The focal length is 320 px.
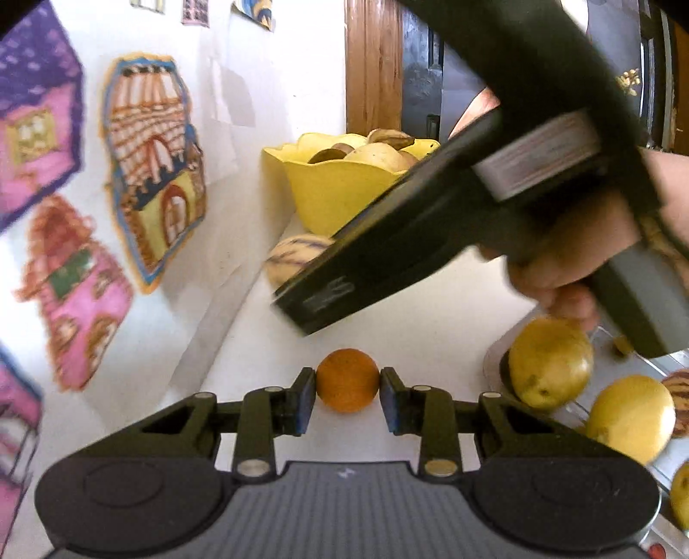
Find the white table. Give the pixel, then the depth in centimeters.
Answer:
(430, 301), 24.9 centimeters

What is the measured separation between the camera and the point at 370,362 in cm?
14.1

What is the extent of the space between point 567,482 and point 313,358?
166mm

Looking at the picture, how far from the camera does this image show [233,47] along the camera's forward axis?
0.579ft

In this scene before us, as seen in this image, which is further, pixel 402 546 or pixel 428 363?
pixel 428 363

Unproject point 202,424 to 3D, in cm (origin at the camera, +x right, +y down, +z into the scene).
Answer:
(-3.9, 3.4, 7.5)

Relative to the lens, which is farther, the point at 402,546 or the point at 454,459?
the point at 454,459

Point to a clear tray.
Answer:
(495, 366)

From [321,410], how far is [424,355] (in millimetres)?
77

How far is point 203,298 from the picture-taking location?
180mm

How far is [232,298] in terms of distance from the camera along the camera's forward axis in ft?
0.736

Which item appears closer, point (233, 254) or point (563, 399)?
point (563, 399)

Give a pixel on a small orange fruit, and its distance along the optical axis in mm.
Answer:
(347, 379), 134 mm

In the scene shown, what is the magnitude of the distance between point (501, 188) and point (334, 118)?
392 mm

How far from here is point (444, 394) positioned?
0.096 metres

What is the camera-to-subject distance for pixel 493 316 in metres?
0.234

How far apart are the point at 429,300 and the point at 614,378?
0.543 ft

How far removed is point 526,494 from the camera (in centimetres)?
4.5

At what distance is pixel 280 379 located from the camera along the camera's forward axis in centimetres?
18.2

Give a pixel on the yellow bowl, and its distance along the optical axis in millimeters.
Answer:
[318,194], 263 millimeters

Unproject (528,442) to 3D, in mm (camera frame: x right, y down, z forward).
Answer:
(43, 34, 61)
